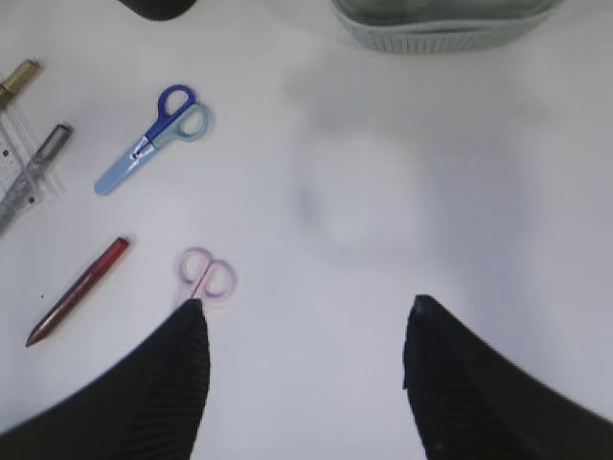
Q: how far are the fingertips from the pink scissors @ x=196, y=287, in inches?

Roughly 11.5 inches.

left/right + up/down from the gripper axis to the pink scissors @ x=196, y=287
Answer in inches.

Left by 3.4 inches, down by 5.8 inches.

